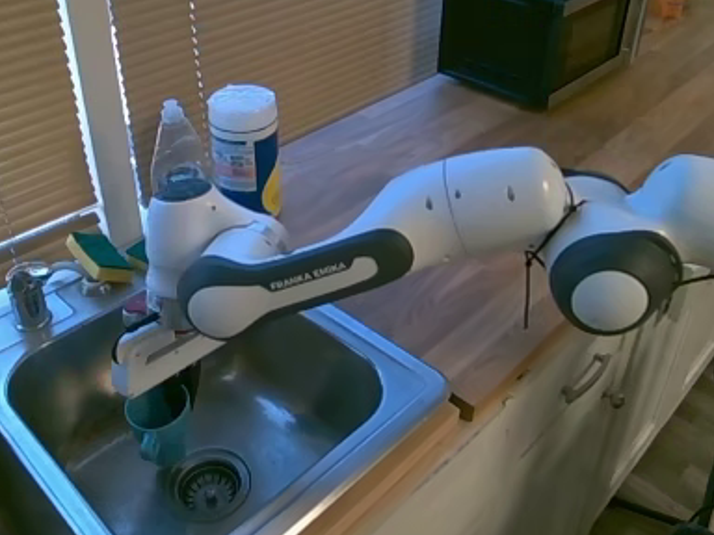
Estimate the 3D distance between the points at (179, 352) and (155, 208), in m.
0.205
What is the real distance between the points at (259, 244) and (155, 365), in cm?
22.1
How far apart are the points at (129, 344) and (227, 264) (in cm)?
19.8
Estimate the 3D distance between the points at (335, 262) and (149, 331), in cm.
28.8
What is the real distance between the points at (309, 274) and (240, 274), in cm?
7.2
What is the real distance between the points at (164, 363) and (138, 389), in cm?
4.4
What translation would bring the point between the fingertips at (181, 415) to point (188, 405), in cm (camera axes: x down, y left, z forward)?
-1.6, -1.2, -1.1
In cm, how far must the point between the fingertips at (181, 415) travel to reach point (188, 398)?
3.5
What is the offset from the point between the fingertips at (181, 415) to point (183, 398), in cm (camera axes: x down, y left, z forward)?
-3.1, -0.7, -2.6
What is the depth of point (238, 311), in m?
0.777
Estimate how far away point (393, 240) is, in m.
0.747
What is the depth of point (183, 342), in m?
0.950
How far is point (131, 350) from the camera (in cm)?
88.5
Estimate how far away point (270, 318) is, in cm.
78.6
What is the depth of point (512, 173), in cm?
74.6
